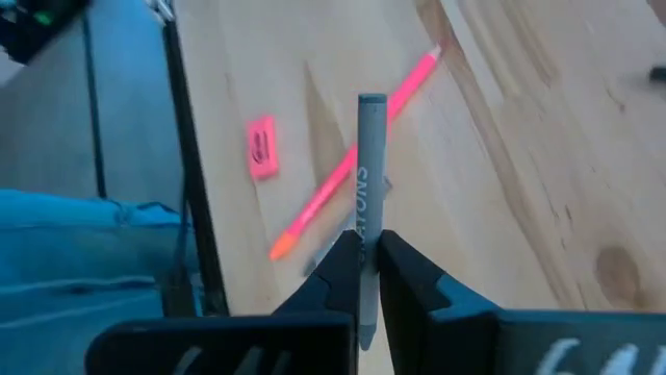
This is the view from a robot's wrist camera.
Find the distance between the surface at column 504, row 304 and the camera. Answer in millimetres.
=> 185 millimetres
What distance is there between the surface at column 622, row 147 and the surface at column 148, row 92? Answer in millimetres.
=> 1925 millimetres
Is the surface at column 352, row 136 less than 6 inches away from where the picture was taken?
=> No
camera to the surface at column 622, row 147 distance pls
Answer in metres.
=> 0.171 metres
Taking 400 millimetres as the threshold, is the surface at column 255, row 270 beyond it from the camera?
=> No
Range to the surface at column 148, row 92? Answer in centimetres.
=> 167.7 centimetres
